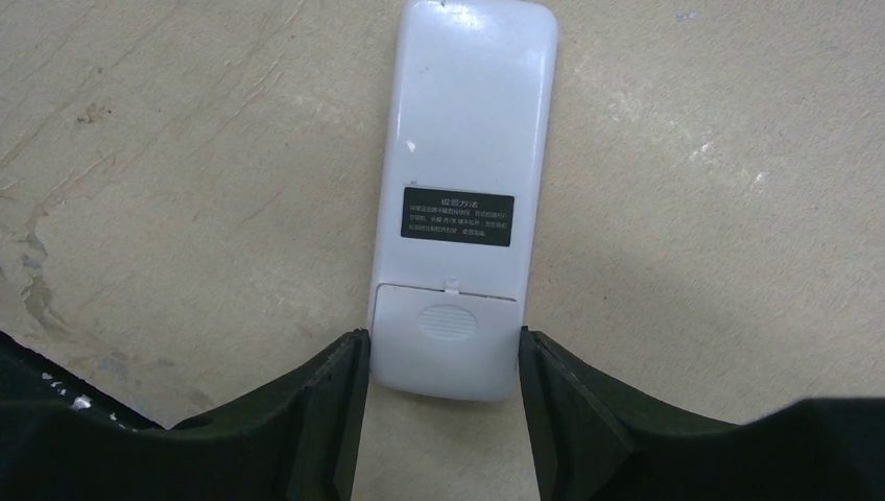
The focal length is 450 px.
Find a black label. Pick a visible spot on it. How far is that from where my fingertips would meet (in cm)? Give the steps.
Where the fingertips would meet: pixel (445, 337), depth ≈ 14.8 cm
Black label: pixel (450, 216), depth ≈ 15.2 cm
Ahead = object depth - fingertip depth = 15.2 - 14.8 = 0.4 cm
Right of the fingertips ≈ 0.2 cm
Down from the fingertips ≈ -4.0 cm
Distance = √(ahead² + right² + down²) = √(0.4² + 0.2² + (-4.0)²) = 4.0 cm
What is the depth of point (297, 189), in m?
0.171
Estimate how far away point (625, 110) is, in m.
0.167
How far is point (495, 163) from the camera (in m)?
0.151
